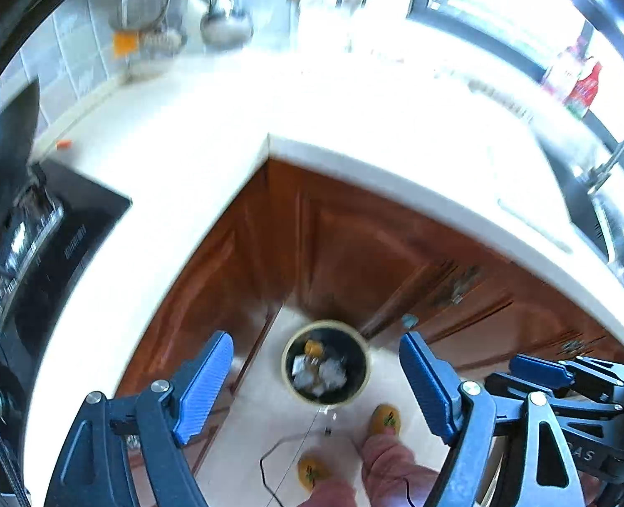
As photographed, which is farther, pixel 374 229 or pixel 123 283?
pixel 374 229

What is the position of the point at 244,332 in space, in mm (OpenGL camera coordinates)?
(-163, -188, -583)

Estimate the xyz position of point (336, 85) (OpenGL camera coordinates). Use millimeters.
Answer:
(40, 278, -357)

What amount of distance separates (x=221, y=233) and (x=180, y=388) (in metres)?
0.263

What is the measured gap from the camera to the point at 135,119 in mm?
313

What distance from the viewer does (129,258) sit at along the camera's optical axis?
186mm

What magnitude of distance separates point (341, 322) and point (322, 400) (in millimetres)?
246

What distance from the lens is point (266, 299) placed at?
2.181 ft

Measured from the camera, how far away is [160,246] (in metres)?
0.194

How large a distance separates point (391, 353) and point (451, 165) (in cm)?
77.6

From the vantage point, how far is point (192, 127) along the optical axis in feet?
0.932

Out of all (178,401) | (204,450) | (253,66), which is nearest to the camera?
(178,401)

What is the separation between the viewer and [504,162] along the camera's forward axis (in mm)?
283

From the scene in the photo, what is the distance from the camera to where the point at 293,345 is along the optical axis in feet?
2.192

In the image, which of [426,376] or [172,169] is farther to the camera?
[172,169]

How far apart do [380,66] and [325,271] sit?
481mm

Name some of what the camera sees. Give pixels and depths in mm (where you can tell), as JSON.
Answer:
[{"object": "round trash bin", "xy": [357, 361], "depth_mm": 694}, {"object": "black stove", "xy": [30, 243]}, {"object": "thin black cable", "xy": [263, 471]}, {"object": "bright white countertop", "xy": [355, 124], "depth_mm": 293}]

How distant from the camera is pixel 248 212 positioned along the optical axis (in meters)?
0.357
